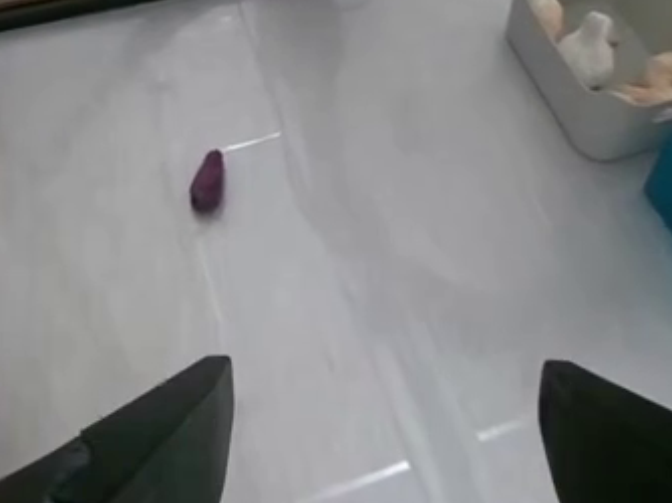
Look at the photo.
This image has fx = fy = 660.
Along the approach direction, how far must the gripper still advance to reach the small dark purple vegetable near [210, 178]?
A) 41.2cm
B) 23.1cm
A) 41.2cm
does the gripper need to shift right to line up with the small dark purple vegetable near [210, 178]
A) No
B) Yes
A) No
